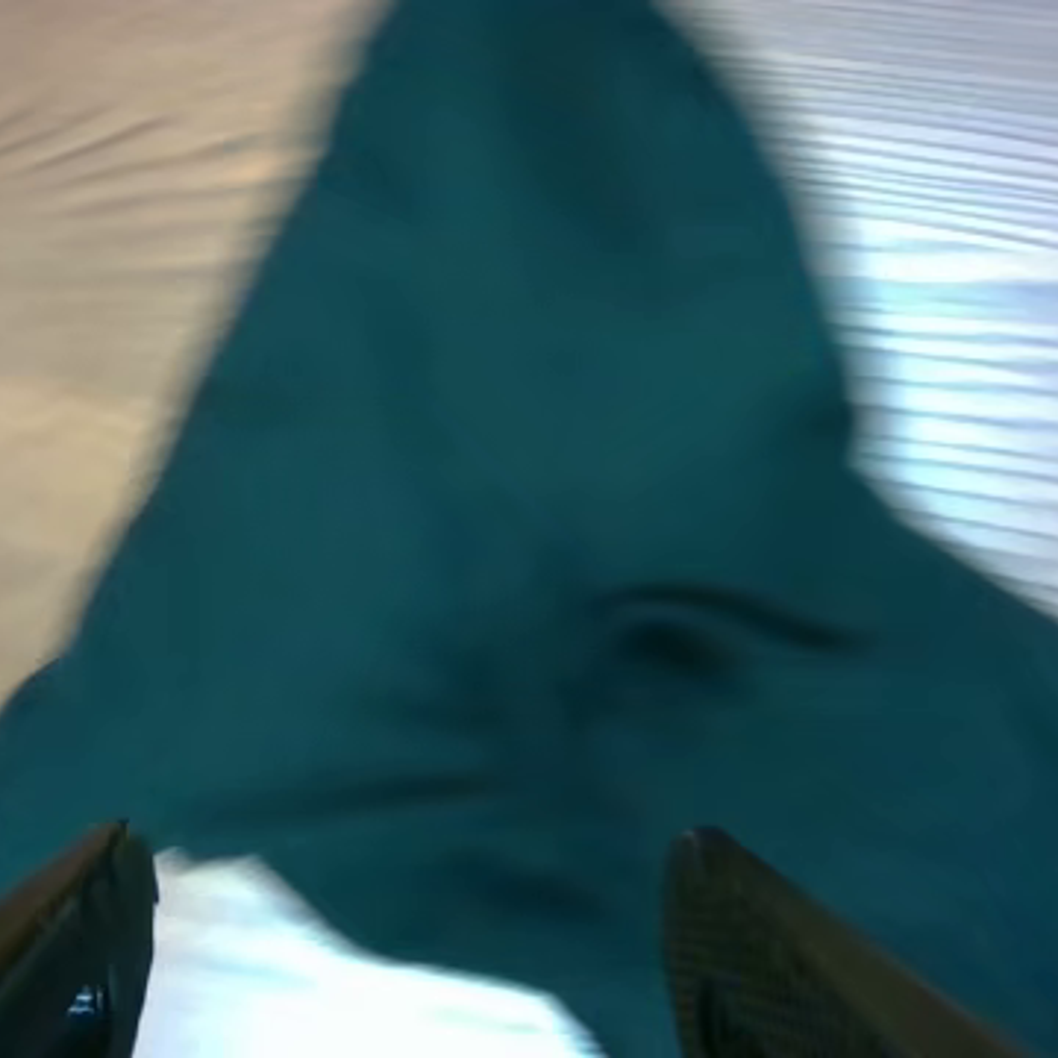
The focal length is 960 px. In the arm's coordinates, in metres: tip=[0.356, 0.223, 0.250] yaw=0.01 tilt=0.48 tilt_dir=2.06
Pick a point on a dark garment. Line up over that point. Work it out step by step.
Dark garment: pixel (524, 615)
Where the gripper would land: (574, 617)
Offset right in the picture ≈ -0.019 m
Offset up in the picture ≈ 0.000 m
Picture right, in the arm's axes = (cos(yaw), sin(yaw)) = (cos(0.01), sin(0.01)) = (1.000, 0.010)
Picture up, in the arm's axes = (-sin(yaw), cos(yaw)) = (-0.010, 1.000)
Move = offset right × picture right + offset up × picture up = -0.019 × (1.000, 0.010) + 0.000 × (-0.010, 1.000) = (-0.019, 0.000) m
Goal = tip + move = (0.356, 0.223) + (-0.019, 0.000) = (0.337, 0.223) m
Length of the move = √((-0.019)² + 0.000²) = 0.019 m
Lined up before moving (within 0.02 m)? 0.019 < 0.02, so yes
